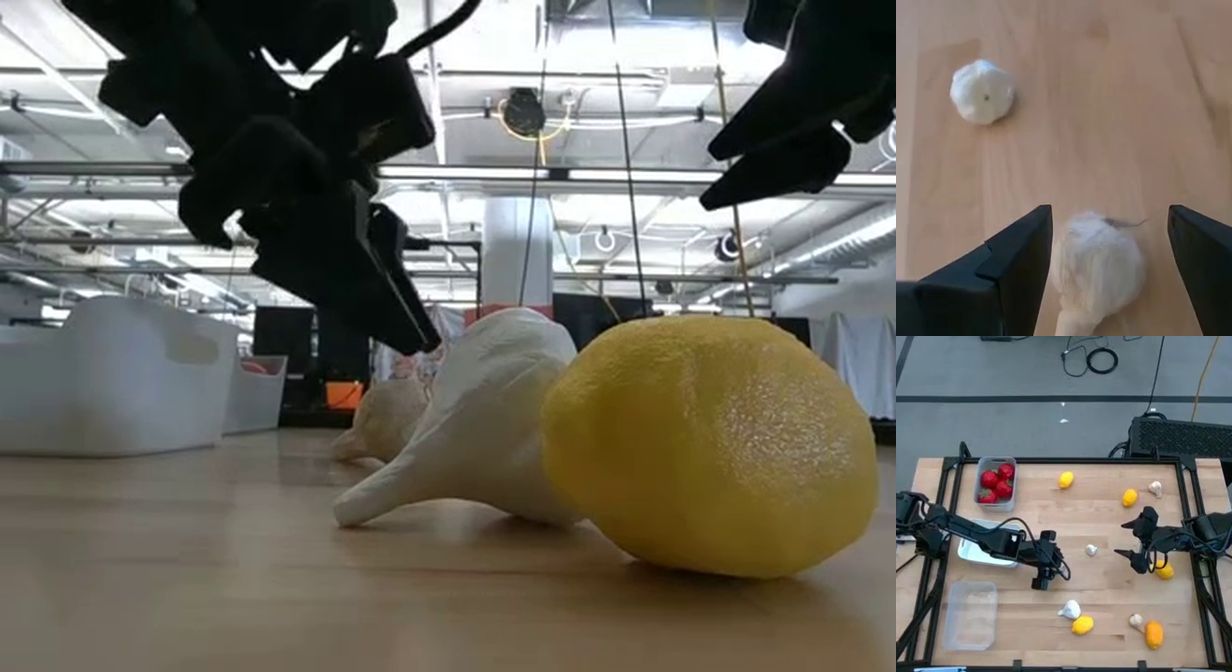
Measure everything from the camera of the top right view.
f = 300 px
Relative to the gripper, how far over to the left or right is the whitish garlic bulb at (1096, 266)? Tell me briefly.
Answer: Estimate: 0.005 m left.
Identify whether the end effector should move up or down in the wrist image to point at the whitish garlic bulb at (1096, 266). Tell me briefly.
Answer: Down, in the camera frame.
